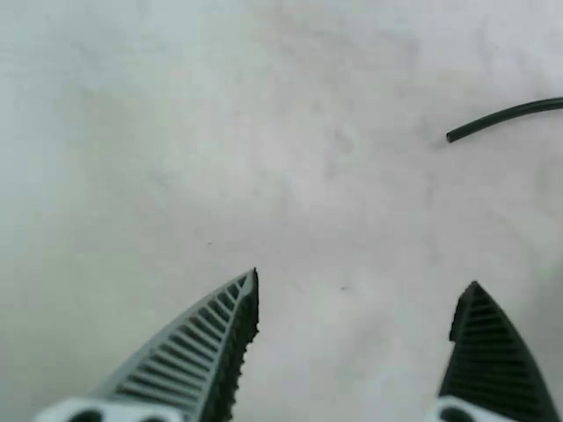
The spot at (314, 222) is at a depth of 15.8 cm.
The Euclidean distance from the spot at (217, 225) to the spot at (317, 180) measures 4.6 cm.
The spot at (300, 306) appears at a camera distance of 15.9 cm.
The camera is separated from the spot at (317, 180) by 15.8 cm.
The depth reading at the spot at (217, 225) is 16.6 cm.
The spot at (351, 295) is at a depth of 15.5 cm.
